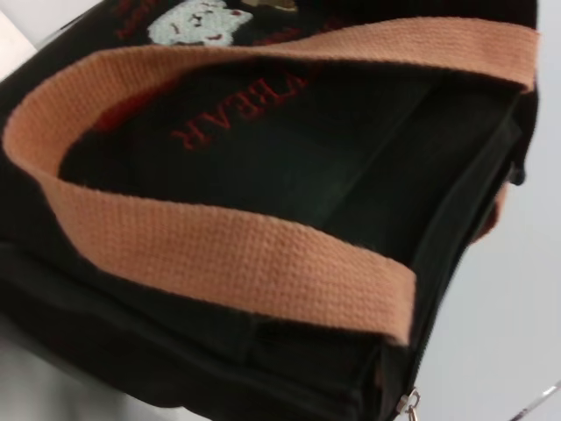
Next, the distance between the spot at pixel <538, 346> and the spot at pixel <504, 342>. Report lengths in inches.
The spot at pixel <538, 346> and the spot at pixel <504, 342> are 1.5 in apart.
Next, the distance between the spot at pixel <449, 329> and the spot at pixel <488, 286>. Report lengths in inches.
The spot at pixel <449, 329> and the spot at pixel <488, 286> are 2.4 in apart.
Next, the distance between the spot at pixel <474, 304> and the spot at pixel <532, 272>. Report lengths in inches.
The spot at pixel <474, 304> and the spot at pixel <532, 272> are 2.7 in apart.
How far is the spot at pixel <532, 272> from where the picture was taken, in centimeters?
The distance from the camera to the spot at pixel <532, 272> is 55.7 cm.
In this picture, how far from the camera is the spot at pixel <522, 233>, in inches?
Looking through the camera, the spot at pixel <522, 233> is about 21.7 in away.
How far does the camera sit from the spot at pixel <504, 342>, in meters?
The distance between the lens and the spot at pixel <504, 342> is 0.560 m.
